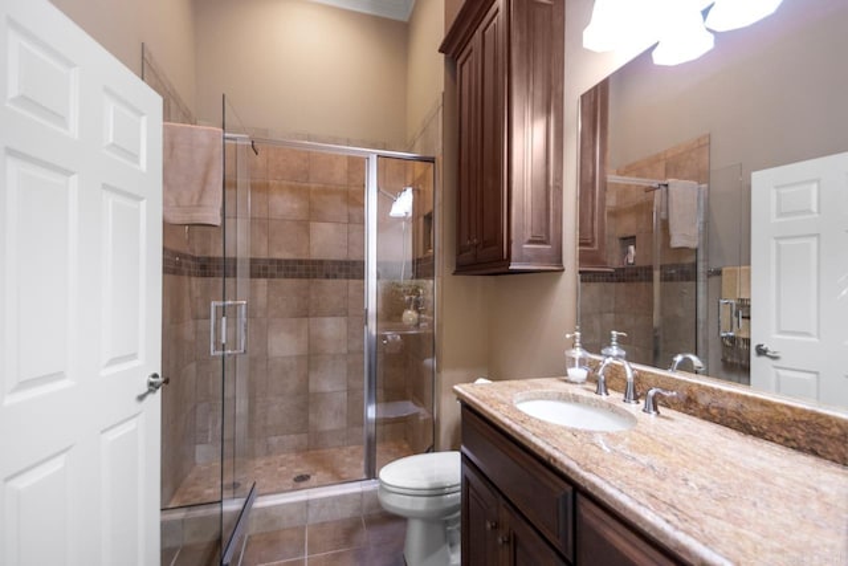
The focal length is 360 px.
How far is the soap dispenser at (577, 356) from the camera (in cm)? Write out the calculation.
Edges: (577, 328), (580, 384)
True size ≈ 21.7 cm
Size in pixels = √((580 - 577)² + (384 - 328)²) = 56 px
Depth = focal length × true size / size in pixels = 360 × 21.7 / 56 = 139.5 cm
